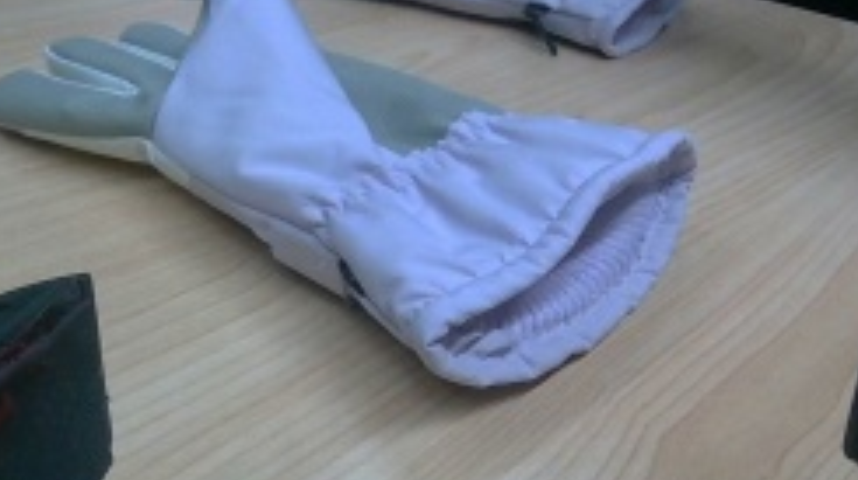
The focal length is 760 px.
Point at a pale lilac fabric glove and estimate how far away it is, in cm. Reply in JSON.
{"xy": [495, 236], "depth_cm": 18.4}
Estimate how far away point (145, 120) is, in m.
0.249
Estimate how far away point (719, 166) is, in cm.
28.1
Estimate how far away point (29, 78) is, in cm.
27.5
